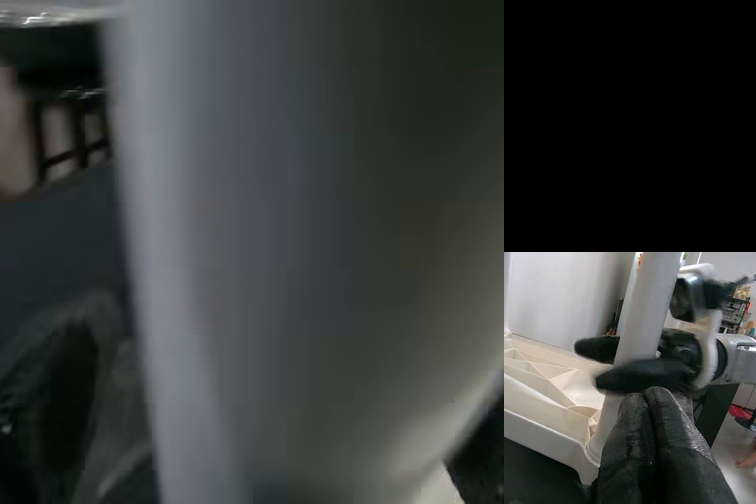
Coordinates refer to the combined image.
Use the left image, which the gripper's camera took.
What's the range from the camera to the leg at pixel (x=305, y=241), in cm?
5.0 cm
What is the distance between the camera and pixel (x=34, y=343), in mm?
69 mm
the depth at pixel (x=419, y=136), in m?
0.044 m
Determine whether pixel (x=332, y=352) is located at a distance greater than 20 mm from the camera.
yes
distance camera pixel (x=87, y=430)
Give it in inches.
3.1 in
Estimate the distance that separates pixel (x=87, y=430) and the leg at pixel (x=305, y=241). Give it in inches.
2.3 in
